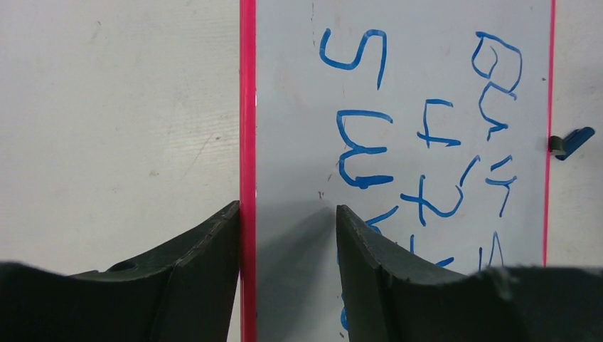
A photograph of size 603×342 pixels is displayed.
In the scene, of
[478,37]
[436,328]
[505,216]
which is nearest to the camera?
[436,328]

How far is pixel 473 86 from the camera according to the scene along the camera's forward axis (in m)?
0.22

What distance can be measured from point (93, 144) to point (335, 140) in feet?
0.86

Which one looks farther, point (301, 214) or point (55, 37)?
point (55, 37)

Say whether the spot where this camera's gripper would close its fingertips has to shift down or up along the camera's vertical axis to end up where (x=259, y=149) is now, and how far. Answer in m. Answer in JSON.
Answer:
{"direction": "up", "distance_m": 0.028}

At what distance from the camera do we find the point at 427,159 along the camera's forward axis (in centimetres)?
19.1

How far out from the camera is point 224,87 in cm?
29.9

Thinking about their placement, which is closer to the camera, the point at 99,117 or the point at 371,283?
the point at 371,283

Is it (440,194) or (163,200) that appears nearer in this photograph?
(440,194)

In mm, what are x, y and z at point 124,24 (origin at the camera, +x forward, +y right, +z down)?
(294, -170, -145)

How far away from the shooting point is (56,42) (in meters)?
0.29

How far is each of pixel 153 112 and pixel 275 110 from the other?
21.0cm

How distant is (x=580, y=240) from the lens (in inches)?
12.44

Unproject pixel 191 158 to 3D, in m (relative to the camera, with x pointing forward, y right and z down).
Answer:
(0.300, -0.106, -0.016)

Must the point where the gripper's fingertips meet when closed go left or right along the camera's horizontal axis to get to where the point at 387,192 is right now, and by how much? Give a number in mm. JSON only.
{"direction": "right", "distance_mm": 54}

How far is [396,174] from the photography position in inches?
6.93

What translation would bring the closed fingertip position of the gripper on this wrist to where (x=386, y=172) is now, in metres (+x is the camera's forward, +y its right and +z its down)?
(0.023, 0.053, -0.018)

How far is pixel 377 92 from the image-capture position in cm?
16.8

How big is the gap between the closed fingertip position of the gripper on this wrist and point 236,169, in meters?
0.17

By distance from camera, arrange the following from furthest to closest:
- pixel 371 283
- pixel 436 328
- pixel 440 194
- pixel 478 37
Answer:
1. pixel 478 37
2. pixel 440 194
3. pixel 371 283
4. pixel 436 328

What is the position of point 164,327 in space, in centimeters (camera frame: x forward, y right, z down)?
(6.6, -2.9, 3.3)

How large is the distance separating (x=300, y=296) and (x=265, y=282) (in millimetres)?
20

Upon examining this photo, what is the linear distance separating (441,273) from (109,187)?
1.037ft

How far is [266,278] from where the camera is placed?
0.450 ft

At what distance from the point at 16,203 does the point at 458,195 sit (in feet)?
1.29

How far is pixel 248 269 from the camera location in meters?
0.14
